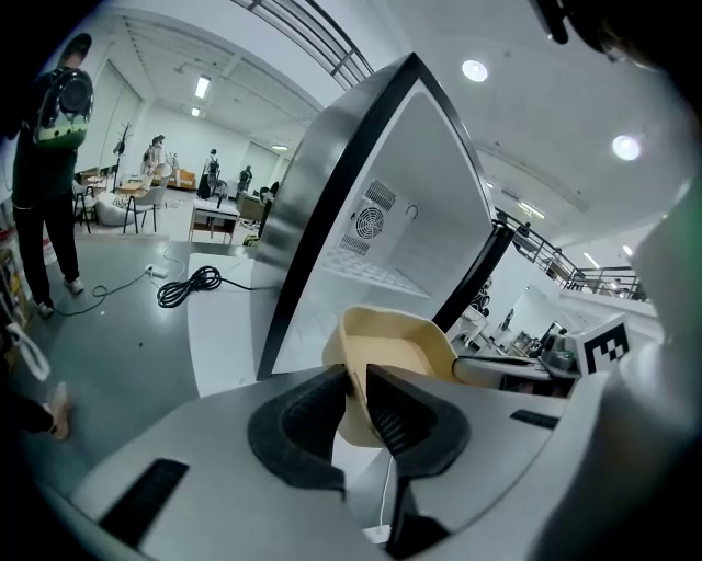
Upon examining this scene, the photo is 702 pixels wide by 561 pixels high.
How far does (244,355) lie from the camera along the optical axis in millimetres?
263

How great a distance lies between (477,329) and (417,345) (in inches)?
143.02

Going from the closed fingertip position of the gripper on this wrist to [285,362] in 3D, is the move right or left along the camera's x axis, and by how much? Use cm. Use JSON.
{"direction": "left", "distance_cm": 12.3}

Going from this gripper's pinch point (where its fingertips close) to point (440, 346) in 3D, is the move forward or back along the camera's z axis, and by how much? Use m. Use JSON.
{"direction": "forward", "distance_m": 0.068}

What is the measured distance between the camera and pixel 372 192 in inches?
14.20

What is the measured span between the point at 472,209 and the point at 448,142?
0.195m

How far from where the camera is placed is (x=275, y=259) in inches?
8.32

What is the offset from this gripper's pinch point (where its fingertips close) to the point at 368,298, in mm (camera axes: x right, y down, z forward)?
(39, -1, 456)

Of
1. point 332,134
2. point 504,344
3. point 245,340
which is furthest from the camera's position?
point 504,344

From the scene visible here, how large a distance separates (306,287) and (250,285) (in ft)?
1.153

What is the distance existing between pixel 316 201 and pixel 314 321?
0.978 ft

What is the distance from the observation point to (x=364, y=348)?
15.6 centimetres

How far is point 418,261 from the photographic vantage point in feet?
1.543

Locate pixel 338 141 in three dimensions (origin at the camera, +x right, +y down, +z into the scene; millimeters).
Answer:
(-15, -136, 129)

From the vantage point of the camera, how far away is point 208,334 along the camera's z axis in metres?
0.252

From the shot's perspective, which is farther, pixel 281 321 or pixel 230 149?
pixel 230 149

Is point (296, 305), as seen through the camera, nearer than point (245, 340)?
Yes

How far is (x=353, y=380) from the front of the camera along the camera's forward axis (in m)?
0.100

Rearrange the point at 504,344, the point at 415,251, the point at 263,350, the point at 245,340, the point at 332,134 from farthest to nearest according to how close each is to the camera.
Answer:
the point at 504,344 > the point at 415,251 > the point at 245,340 > the point at 263,350 > the point at 332,134

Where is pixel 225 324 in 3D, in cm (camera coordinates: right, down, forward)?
(-27.2, 8.7, 29.1)

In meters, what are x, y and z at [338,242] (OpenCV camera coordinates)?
(-0.040, -0.101, 0.397)

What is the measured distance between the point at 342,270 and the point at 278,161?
542.9 cm

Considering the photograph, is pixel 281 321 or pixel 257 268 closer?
pixel 281 321

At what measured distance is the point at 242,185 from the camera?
12.232 feet

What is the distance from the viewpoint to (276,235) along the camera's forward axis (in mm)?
238

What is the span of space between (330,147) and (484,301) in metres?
3.670

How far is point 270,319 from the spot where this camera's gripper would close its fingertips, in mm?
132
